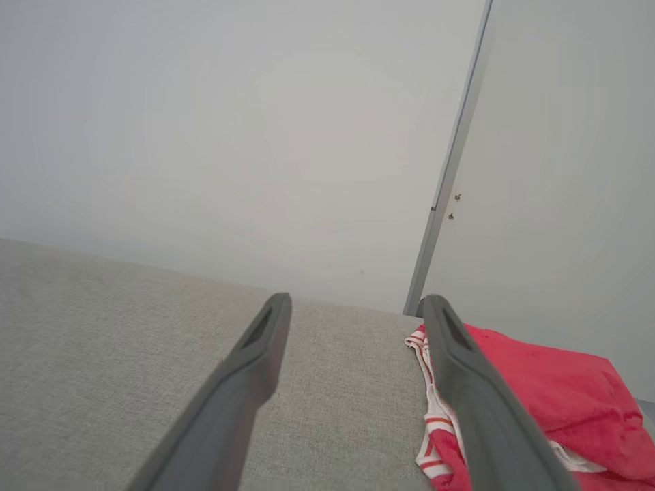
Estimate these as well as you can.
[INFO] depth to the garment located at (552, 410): 9.1 in
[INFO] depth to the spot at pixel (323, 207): 24.0 in
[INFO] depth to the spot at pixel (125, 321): 12.7 in
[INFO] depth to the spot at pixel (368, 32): 20.1 in
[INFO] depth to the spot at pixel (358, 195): 23.3 in
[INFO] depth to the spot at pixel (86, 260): 17.4 in
